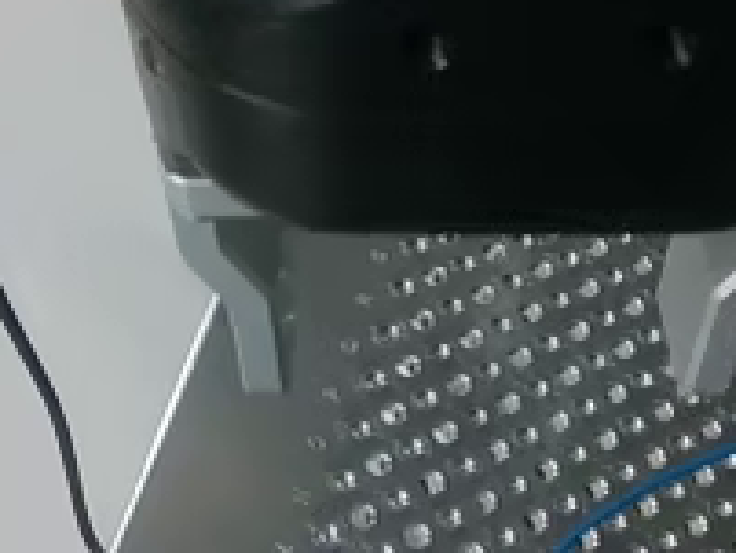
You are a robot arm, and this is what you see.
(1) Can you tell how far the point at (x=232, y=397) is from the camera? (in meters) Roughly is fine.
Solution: 0.38 m.
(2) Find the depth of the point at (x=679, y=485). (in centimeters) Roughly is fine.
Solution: 41 cm.
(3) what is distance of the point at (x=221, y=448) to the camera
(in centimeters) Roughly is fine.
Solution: 37 cm.
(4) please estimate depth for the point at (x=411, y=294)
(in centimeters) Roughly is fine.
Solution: 42 cm.
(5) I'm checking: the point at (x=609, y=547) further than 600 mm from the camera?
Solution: No.
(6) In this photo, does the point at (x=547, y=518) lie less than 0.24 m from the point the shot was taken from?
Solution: No.
